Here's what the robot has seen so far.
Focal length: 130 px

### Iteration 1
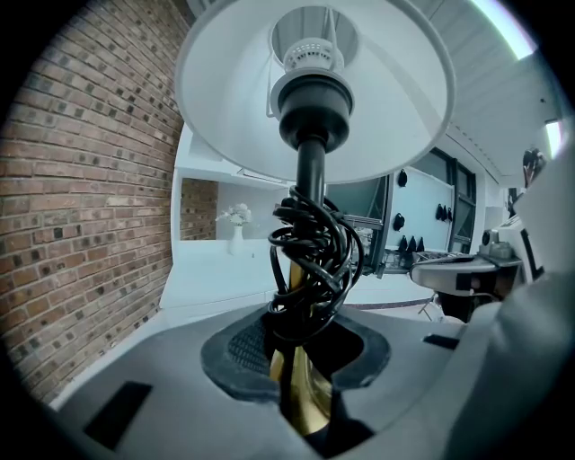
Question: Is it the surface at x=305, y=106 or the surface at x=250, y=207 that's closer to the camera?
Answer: The surface at x=305, y=106.


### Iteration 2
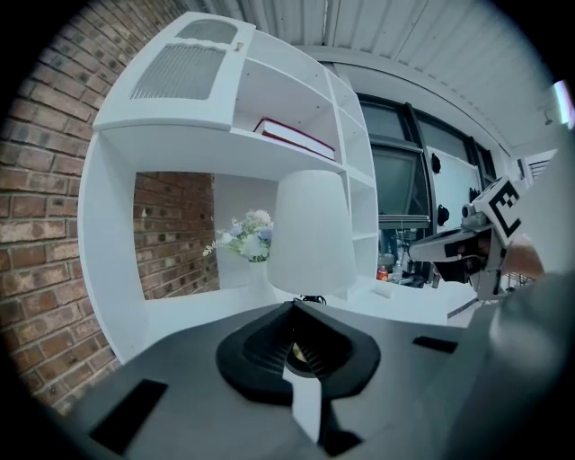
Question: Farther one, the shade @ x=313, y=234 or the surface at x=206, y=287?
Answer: The surface at x=206, y=287.

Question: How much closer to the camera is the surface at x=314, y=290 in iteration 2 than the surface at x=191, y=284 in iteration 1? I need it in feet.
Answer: 1.0 feet.

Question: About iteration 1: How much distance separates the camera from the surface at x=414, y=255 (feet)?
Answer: ~5.4 feet.

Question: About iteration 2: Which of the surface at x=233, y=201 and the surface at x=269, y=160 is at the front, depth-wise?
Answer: The surface at x=269, y=160.

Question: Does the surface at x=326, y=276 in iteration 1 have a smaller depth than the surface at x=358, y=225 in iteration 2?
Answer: Yep.

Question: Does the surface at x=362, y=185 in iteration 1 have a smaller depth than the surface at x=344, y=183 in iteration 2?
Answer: Nope.

